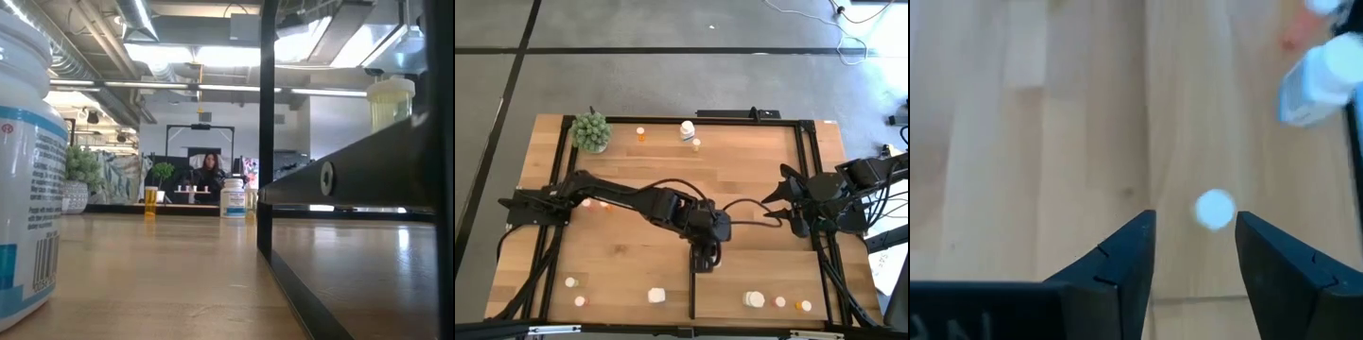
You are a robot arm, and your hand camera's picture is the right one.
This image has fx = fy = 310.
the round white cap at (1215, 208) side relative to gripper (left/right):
right
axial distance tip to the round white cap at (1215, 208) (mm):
108
